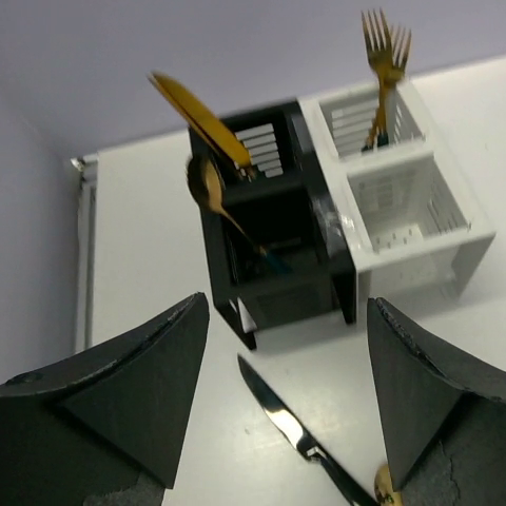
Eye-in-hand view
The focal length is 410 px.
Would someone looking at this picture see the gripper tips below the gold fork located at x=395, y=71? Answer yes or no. yes
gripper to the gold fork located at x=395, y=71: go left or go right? right
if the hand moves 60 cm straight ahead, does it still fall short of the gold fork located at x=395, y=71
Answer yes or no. no
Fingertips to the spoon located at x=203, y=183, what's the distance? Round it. 19 cm
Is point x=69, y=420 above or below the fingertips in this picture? below
